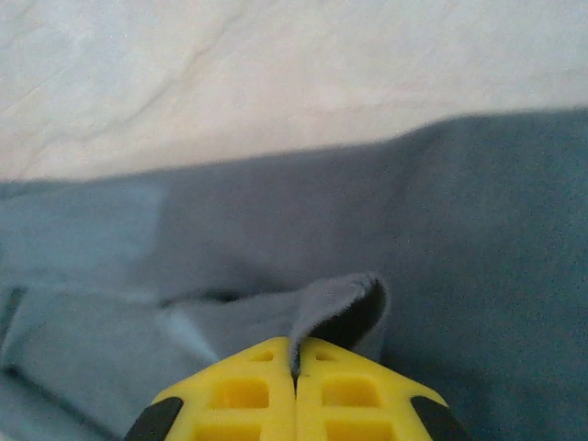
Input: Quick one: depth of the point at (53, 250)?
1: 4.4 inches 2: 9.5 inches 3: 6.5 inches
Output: 2
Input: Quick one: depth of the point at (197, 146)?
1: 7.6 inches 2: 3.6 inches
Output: 1
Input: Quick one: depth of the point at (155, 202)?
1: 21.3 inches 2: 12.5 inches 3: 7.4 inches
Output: 3
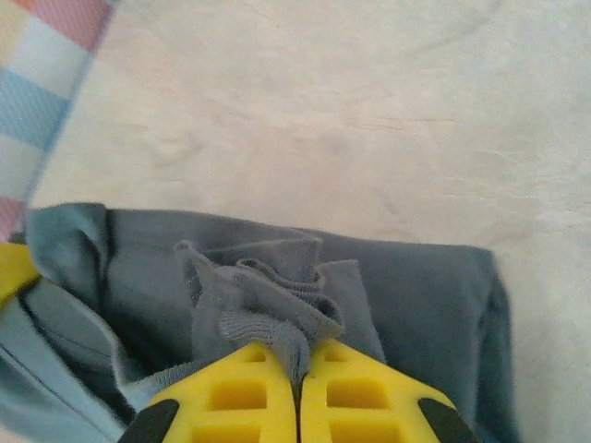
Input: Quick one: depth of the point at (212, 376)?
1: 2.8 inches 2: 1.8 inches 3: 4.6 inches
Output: 1
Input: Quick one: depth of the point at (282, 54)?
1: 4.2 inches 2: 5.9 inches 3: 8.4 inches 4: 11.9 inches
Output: 4
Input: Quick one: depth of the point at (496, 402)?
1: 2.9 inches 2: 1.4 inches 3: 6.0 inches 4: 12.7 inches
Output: 3
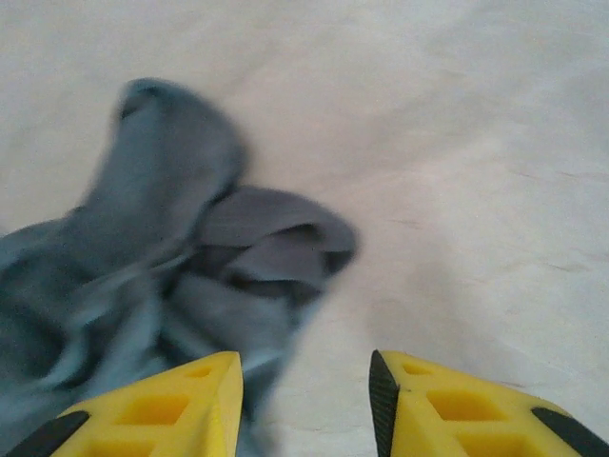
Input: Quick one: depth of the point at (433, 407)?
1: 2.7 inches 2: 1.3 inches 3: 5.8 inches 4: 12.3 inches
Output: 1
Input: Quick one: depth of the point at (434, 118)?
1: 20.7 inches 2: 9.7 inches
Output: 2
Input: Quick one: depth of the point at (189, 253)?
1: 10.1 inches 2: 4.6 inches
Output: 1
